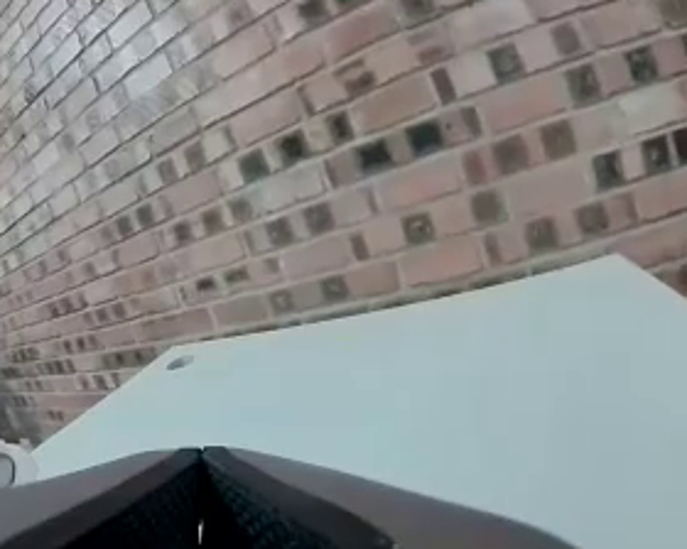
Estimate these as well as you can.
Determine whether the surface at 99,329 is located at a distance greater than 65in from the camera. Return a boolean.
False
Determine whether the surface at 244,50 is located at a distance greater than 40in from the camera. Return a boolean.
False
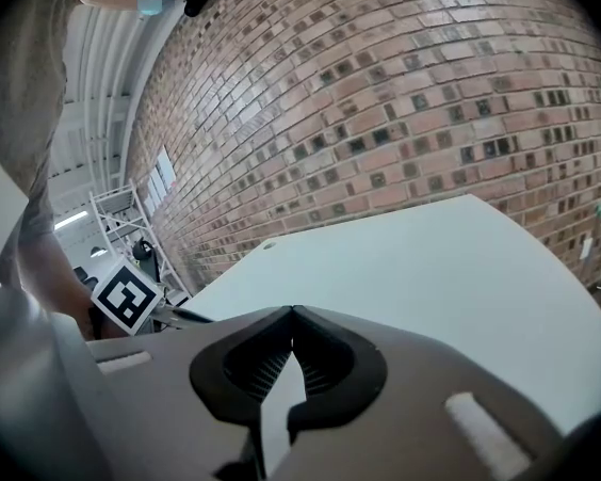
Determine whether the surface at 225,127 is located at a distance greater than 50in from the camera. Return a boolean.
False
Determine whether the surface at 155,203 is located at a distance greater than 30in from the camera. Return a boolean.
True
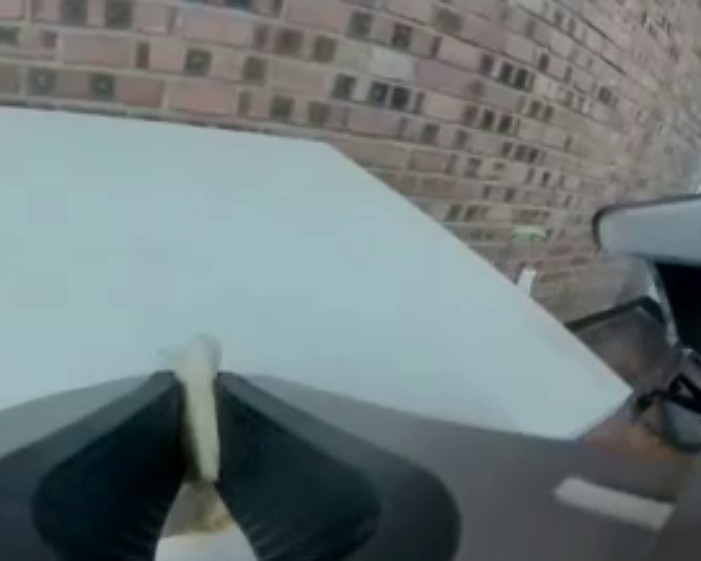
Determine whether the surface at 435,99 is located at a distance greater than 50in from the camera. Return a boolean.
False
Determine whether the surface at 503,171 is located at a distance greater than 18in from the camera. Return a boolean.
True
